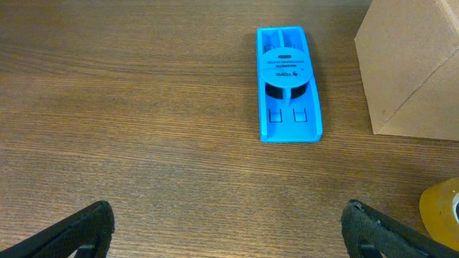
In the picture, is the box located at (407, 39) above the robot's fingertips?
yes

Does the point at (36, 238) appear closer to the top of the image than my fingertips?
no

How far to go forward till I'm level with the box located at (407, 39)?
11.4 cm

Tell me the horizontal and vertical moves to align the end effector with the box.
13.2 cm right; 5.7 cm up

